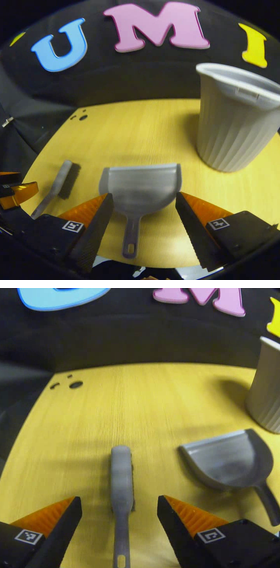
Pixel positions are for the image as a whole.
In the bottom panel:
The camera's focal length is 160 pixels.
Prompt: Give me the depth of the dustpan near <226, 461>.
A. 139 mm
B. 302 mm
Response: B

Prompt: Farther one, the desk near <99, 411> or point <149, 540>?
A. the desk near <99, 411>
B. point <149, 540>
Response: A

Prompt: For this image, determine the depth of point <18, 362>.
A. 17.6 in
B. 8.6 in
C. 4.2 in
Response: A

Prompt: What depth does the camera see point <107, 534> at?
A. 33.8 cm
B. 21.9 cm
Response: B

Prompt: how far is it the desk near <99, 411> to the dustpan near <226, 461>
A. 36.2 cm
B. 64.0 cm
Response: A

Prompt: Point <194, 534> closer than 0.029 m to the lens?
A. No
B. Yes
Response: A

